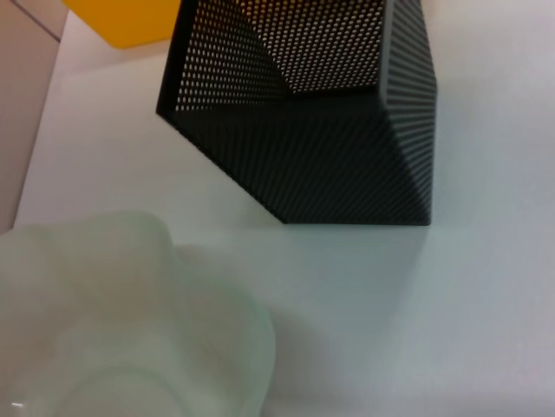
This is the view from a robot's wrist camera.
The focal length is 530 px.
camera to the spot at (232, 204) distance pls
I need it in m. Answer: 0.276 m
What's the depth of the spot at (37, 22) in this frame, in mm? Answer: 362 mm
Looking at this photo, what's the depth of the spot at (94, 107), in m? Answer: 0.343 m
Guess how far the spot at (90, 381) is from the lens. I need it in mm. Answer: 269 mm
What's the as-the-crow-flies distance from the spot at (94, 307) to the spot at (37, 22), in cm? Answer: 21.3 cm
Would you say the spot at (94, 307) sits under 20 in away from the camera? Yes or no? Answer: yes
